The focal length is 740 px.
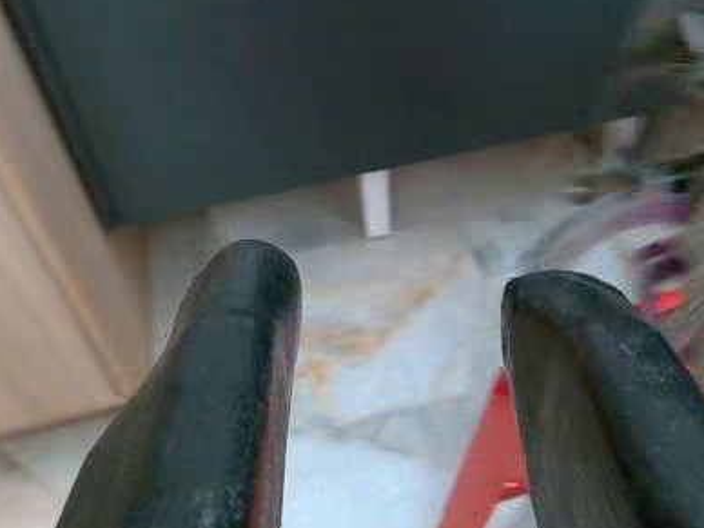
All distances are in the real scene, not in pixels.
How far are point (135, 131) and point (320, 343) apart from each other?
0.38 meters

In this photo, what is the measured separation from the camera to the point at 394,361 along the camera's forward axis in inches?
38.42

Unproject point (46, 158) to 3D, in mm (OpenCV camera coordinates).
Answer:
(-299, -103, 712)

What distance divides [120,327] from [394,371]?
350 millimetres

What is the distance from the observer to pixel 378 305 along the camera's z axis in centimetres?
104.0

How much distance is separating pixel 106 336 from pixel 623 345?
0.78m

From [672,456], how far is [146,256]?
3.543 feet

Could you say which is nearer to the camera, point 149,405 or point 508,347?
point 149,405

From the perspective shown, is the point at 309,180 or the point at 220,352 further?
the point at 309,180

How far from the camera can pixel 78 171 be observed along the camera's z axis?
0.82 m

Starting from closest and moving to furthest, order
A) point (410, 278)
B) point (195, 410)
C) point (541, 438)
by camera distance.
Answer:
point (195, 410) → point (541, 438) → point (410, 278)

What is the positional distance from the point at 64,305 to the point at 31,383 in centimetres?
13.1

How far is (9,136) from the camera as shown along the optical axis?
0.63 m

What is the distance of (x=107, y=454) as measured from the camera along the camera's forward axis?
0.06m

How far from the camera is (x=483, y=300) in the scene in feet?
3.38

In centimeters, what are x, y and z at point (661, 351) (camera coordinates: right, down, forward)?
(3.1, 0.9, 7.4)

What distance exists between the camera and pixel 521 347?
9.7 cm

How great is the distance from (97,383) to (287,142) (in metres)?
0.35

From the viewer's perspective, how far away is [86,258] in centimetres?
78.4

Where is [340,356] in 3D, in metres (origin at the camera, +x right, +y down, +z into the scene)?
(-0.016, 0.124, 0.988)

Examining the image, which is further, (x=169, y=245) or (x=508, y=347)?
(x=169, y=245)

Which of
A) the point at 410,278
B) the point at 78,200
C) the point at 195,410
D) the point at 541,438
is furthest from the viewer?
the point at 410,278

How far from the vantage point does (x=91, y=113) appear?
76.8 centimetres
